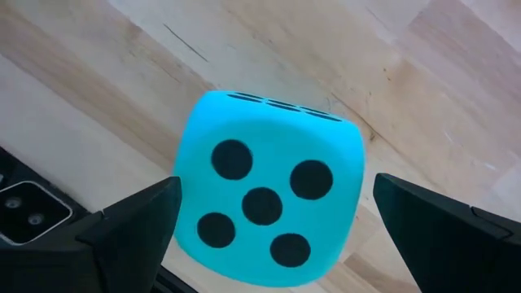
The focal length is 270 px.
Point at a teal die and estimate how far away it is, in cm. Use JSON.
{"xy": [269, 168], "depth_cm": 11.0}
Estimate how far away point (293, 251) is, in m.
0.116
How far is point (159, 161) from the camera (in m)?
0.198
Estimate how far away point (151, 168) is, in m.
0.200
